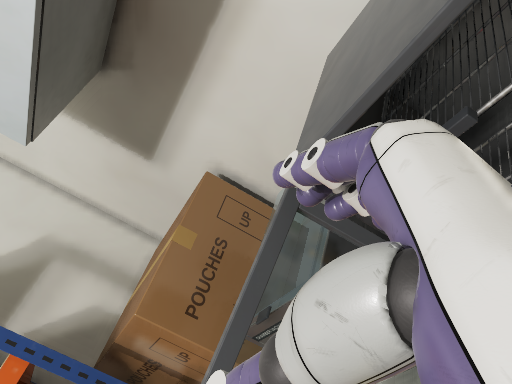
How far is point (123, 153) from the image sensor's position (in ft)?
4.263

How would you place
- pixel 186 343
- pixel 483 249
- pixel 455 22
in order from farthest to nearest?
pixel 186 343, pixel 455 22, pixel 483 249

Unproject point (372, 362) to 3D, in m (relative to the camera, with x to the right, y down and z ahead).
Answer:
(0.026, 0.038, 0.098)

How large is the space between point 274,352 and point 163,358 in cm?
99.1

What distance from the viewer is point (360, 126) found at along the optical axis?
666 millimetres

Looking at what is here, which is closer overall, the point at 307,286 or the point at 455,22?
the point at 307,286

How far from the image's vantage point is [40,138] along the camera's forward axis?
1361mm

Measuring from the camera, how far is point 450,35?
0.654 m

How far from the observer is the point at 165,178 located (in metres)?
1.330

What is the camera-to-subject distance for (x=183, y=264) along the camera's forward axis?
39.40 inches

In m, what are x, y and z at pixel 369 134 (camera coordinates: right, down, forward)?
(0.038, -0.019, 0.146)

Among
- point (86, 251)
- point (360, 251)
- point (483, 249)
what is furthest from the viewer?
point (86, 251)

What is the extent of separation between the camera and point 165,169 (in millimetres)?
1298

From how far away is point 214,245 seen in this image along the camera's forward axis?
1.066m

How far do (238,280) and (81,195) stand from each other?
2.551 ft

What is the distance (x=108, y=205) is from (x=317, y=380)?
1.521m

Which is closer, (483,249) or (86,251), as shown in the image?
(483,249)

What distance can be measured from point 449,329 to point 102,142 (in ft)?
4.322

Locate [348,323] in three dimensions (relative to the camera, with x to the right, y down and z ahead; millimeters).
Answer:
(20, 29, 97)

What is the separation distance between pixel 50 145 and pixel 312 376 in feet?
4.717

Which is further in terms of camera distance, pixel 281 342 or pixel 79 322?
pixel 79 322

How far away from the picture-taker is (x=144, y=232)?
1597 mm

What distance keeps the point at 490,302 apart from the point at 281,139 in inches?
40.21
